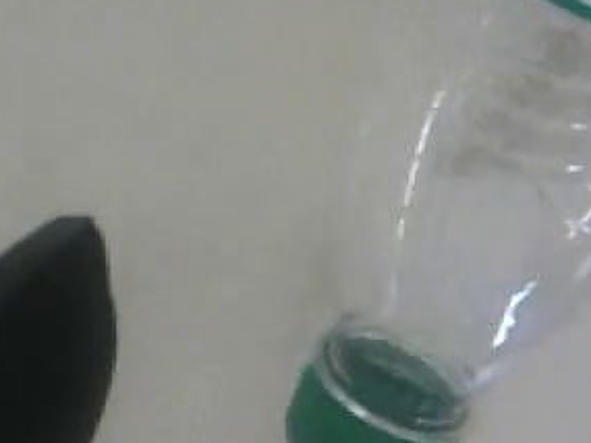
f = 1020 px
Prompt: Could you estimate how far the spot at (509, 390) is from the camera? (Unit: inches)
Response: 9.4

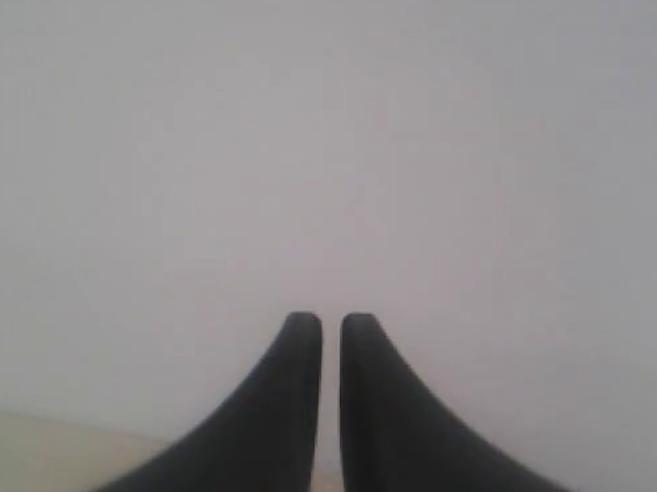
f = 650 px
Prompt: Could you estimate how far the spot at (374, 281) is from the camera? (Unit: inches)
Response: 26.4

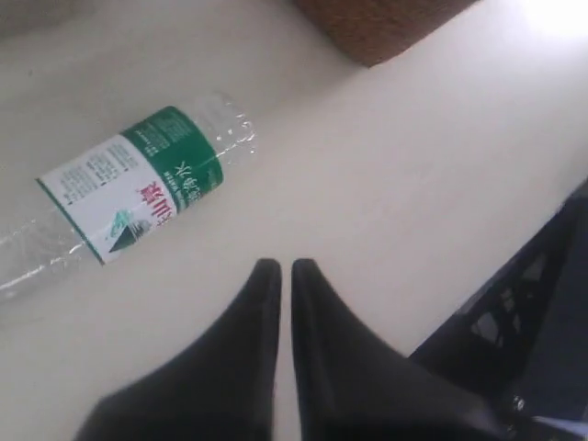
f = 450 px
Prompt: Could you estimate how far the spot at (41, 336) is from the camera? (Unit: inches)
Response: 11.5

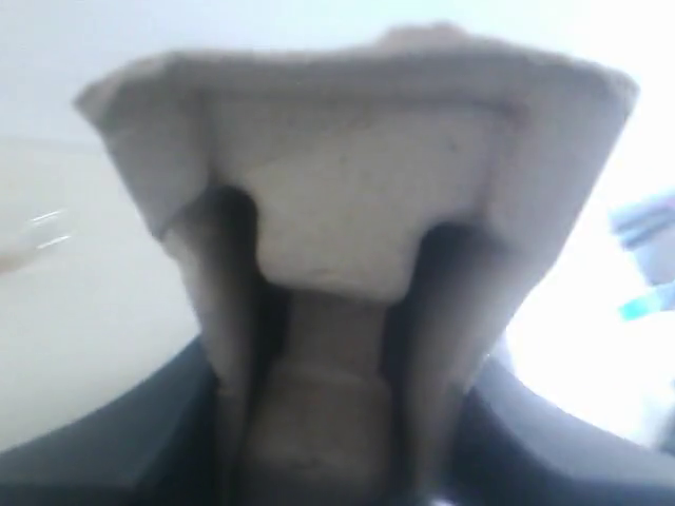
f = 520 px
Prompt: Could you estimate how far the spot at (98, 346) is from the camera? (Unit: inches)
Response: 19.6

